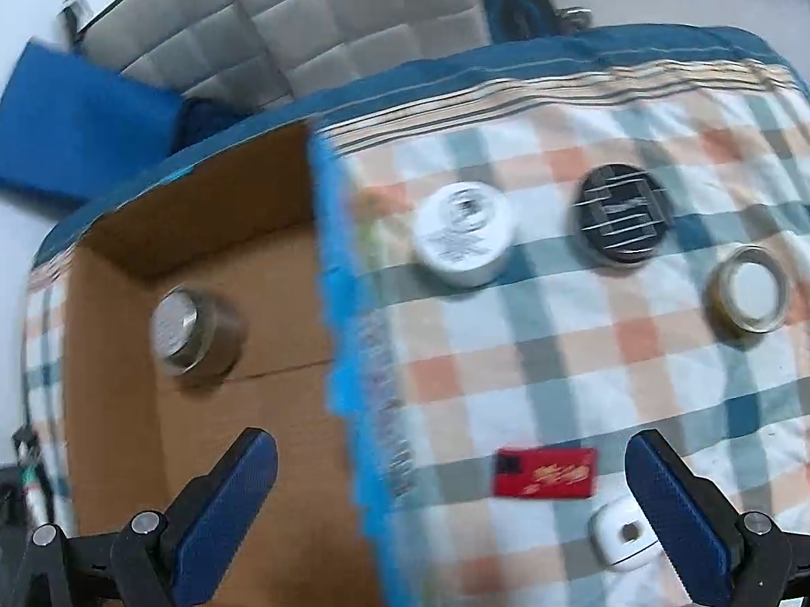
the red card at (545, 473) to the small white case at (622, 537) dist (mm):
75
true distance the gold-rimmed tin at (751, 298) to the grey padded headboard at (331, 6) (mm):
732
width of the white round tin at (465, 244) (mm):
69
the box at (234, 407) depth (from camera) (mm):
310
